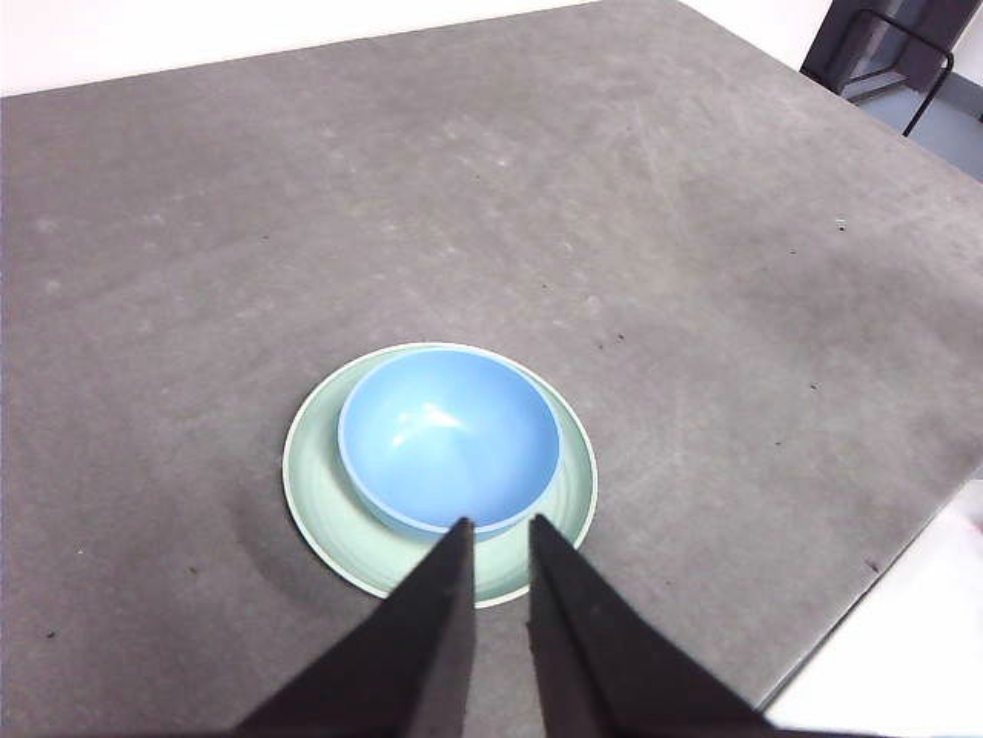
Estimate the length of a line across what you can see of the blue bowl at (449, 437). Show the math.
Physical span ≈ 14.0 cm
Edges: (338, 438), (559, 444)
Apparent span = sqrt((559 - 338)^2 + (444 - 438)^2) = 221 px
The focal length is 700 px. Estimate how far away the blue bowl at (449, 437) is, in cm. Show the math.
Depth = focal length * physical span / apparent span = 700 * 14.0 / 221 = 44.3 cm
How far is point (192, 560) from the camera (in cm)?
40.1
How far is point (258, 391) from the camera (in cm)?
48.6
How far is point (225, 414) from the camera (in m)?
0.47
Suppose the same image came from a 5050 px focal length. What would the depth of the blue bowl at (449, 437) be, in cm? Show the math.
Depth = focal length * physical span / apparent span = 5050 * 14.0 / 221 = 319.9 cm
